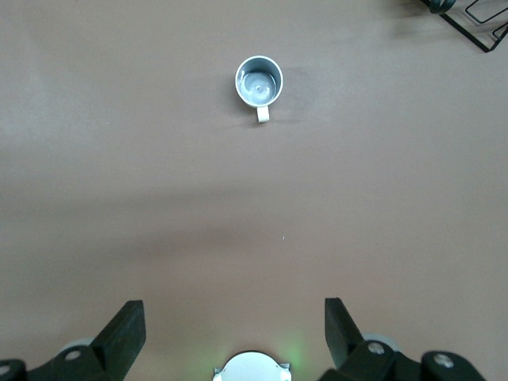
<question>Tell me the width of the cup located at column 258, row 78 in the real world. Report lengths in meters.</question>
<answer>0.090</answer>
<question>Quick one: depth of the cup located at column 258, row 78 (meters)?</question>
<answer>0.601</answer>
